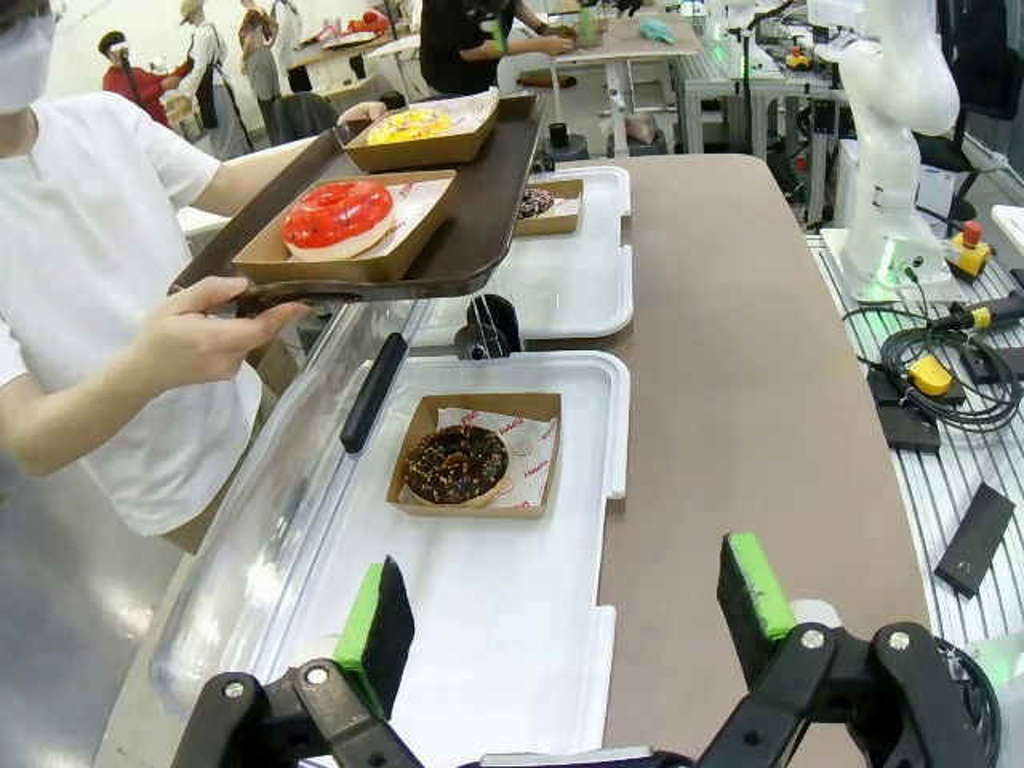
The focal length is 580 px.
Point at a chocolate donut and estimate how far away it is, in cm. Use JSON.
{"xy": [455, 464], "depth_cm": 51.1}
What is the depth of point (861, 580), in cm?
38.4
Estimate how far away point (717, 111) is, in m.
3.149
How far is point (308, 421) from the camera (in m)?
0.366
